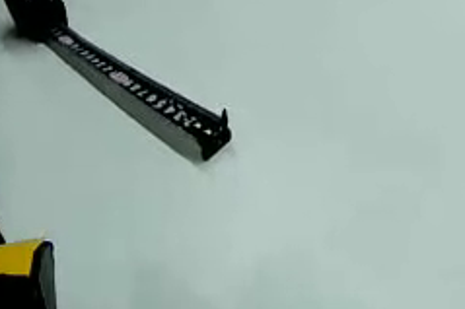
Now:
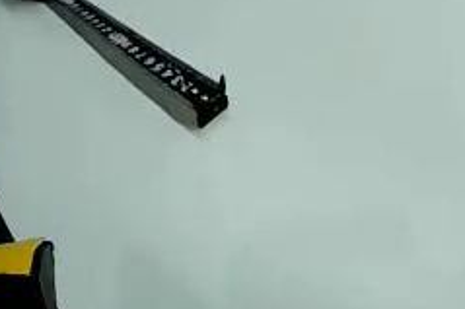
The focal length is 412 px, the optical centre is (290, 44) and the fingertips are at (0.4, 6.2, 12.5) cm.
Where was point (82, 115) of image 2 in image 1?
[86, 152]
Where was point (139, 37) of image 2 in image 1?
[139, 75]
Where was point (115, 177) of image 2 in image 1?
[122, 211]
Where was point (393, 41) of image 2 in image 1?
[390, 66]
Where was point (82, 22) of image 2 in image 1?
[82, 61]
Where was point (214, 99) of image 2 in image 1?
[218, 132]
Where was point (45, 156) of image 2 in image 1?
[51, 192]
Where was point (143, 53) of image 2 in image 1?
[144, 90]
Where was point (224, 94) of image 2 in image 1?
[227, 127]
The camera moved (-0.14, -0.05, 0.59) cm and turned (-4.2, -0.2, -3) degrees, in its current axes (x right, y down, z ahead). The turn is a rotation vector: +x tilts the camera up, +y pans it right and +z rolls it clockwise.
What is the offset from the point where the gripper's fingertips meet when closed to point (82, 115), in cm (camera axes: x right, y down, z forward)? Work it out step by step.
In image 1: (86, 152)
Lens distortion: too large to triangulate
Estimated depth ≈ 23.4 cm
Right of the camera ≈ -13.1 cm
Down from the camera ≈ 4.5 cm
From the fingertips = (right, down, depth) - fingertips = (-13.1, 4.5, 23.4) - (0.4, 6.2, 12.5) = (-13.5, -1.7, 10.9) cm
Between the fingers? no
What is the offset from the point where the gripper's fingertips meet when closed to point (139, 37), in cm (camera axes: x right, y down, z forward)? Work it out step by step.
In image 1: (139, 75)
Lens distortion: small
With the camera's turn undone = (139, 75) rotated by (4.2, 0.2, 3) degrees = (140, 37)
Shift in x = 140 - 139 = 1 px, too small to triangulate
Estimated depth ≈ 27.4 cm
Right of the camera ≈ -10.6 cm
Down from the camera ≈ -0.4 cm
From the fingertips = (right, down, depth) - fingertips = (-10.6, -0.4, 27.4) - (0.4, 6.2, 12.5) = (-11.0, -6.6, 14.9) cm
Between the fingers? no
